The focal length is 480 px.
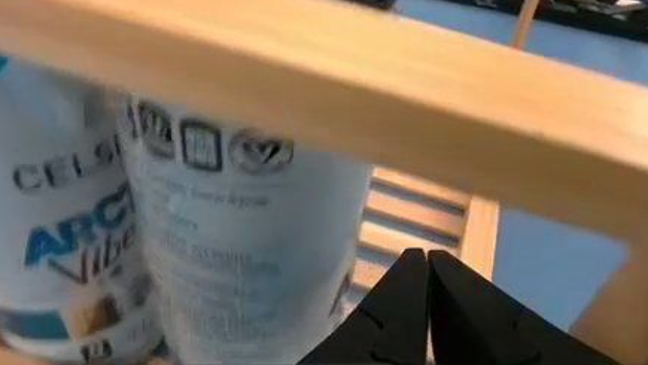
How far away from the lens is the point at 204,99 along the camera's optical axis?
0.191 feet

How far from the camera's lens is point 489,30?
1.678 ft

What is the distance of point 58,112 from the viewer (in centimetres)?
10.8

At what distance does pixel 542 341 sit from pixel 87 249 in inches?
4.68

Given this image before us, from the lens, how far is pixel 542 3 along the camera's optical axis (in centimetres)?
55.3

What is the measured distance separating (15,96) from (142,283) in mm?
79

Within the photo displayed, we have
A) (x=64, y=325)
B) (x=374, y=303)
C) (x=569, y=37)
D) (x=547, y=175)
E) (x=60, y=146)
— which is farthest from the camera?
(x=569, y=37)

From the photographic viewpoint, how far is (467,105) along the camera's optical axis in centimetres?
4.7

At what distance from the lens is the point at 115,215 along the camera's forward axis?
13.6 cm

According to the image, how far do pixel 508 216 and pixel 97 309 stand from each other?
0.234m

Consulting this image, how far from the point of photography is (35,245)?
0.127 m

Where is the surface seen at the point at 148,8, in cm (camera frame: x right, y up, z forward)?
(-1.9, 1.9, 5.6)

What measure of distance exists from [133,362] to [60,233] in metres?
0.076

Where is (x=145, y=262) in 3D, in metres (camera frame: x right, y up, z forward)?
(-0.055, -0.025, 0.158)

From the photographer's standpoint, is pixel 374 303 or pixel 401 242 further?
pixel 401 242

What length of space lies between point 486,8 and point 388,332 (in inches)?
22.47

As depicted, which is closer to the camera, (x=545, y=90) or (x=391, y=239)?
(x=545, y=90)

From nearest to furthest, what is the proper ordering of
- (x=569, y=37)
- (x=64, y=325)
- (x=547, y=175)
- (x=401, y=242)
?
(x=547, y=175) < (x=64, y=325) < (x=401, y=242) < (x=569, y=37)

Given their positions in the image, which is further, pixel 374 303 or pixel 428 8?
pixel 428 8

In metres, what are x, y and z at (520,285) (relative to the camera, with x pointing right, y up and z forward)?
(0.108, -0.056, 0.253)

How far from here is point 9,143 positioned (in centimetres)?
10.7

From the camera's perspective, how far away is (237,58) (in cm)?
5.4
